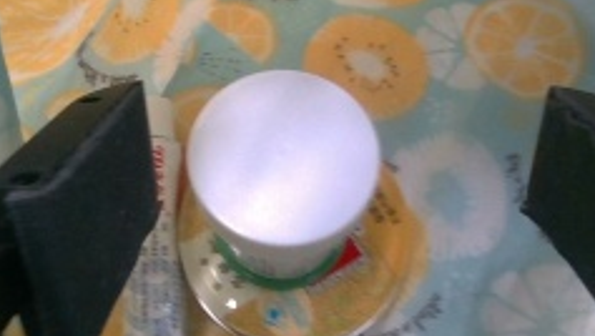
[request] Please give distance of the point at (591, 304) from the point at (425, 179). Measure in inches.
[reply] approx 2.6 in
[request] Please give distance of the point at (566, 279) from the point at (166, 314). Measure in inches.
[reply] approx 5.1 in
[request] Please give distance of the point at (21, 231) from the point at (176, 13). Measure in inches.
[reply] approx 6.4 in
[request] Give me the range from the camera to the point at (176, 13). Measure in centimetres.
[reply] Roughly 21.9 cm.
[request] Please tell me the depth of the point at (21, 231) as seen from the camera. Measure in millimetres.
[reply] The camera is 74 mm from the point at (21, 231).
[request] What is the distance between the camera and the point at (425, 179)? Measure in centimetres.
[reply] 19.6 cm.
